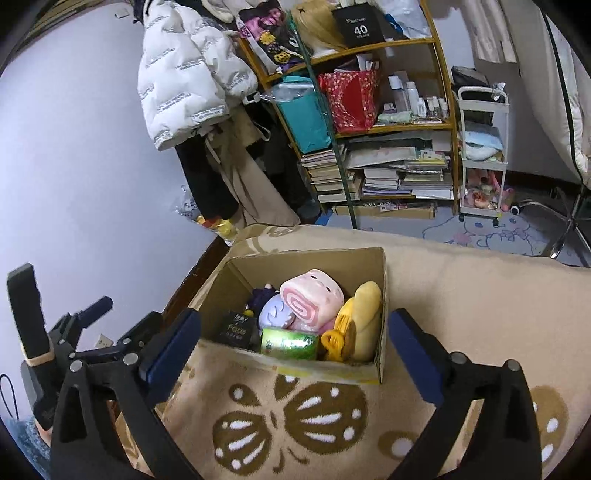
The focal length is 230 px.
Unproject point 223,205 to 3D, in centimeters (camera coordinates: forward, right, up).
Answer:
(103.9, -34.1, 18.8)

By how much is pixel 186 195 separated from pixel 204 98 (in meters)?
0.61

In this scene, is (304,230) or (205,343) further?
(304,230)

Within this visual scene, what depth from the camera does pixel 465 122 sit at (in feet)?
2.02

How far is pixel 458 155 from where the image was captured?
0.65m

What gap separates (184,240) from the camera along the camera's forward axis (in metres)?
1.18

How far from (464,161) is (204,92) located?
93.4cm

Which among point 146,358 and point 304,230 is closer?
point 146,358

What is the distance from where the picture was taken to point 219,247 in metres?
1.37

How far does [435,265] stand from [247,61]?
0.92m

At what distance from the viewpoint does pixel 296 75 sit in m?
0.69

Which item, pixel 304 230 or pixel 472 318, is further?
pixel 304 230

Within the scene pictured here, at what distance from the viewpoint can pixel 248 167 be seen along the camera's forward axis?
0.99m

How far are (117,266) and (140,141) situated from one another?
2.100 ft

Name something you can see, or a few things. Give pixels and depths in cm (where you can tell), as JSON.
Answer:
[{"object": "white-and-purple plush", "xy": [271, 314], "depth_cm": 31.3}, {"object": "cardboard box", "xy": [295, 367]}, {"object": "yellow plush", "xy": [365, 321], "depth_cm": 20.3}, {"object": "pink swirl plush roll", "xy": [314, 301], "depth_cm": 27.6}, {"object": "green pack", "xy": [290, 343], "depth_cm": 26.6}, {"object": "wooden shelf", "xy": [406, 128], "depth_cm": 67.5}]

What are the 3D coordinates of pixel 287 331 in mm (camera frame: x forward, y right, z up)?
(277, -10, -110)

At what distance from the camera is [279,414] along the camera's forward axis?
10.08 inches

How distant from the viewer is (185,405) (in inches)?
11.95
